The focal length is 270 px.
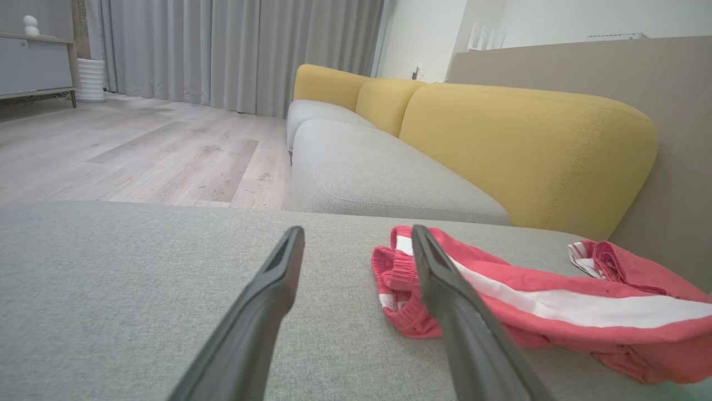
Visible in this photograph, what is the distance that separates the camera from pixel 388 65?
2841 millimetres

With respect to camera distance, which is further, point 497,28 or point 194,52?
point 194,52

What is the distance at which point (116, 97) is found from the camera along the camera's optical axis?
8.699 ft

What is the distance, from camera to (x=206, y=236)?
0.301 metres

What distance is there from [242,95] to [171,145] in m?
1.767

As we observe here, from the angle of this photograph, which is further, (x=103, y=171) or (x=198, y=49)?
(x=198, y=49)

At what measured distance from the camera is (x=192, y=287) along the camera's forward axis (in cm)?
22.9

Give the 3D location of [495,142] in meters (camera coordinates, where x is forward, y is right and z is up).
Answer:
(0.887, 0.461, 0.229)

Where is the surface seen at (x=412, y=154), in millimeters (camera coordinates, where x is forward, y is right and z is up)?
(1069, 223, 228)

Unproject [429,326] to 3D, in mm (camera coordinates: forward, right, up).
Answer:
(218, 60, -91)

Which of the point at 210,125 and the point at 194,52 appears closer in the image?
the point at 210,125

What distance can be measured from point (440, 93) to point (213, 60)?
284.9 centimetres

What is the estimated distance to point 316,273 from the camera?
10.74 inches

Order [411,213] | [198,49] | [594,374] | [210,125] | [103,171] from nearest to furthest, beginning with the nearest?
1. [594,374]
2. [411,213]
3. [103,171]
4. [210,125]
5. [198,49]

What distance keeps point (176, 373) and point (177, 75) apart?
3766 millimetres

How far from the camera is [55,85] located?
1.817 metres

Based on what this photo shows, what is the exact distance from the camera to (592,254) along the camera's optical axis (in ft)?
1.299

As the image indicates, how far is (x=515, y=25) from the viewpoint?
1.574 m

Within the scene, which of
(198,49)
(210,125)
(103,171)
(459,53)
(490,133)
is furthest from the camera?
(198,49)

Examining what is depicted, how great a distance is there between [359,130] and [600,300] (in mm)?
1190

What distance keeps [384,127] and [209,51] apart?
96.23 inches

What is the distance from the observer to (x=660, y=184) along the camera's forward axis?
70.2 centimetres

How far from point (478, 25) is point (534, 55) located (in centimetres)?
71.8
